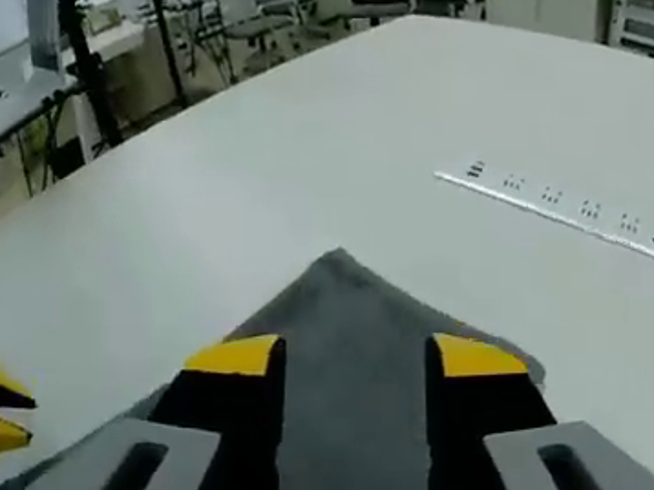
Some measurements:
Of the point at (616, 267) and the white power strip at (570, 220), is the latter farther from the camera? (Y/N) Y
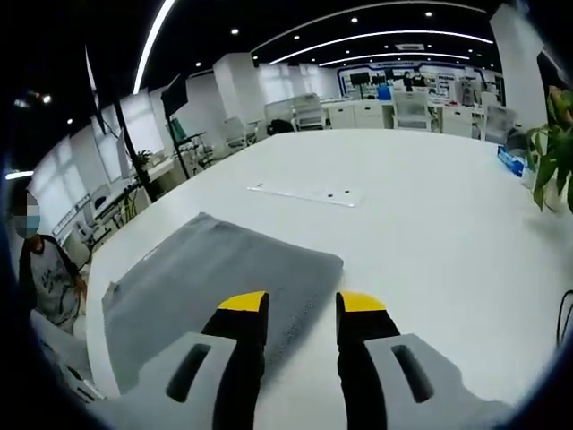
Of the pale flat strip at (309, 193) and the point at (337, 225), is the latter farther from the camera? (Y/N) N
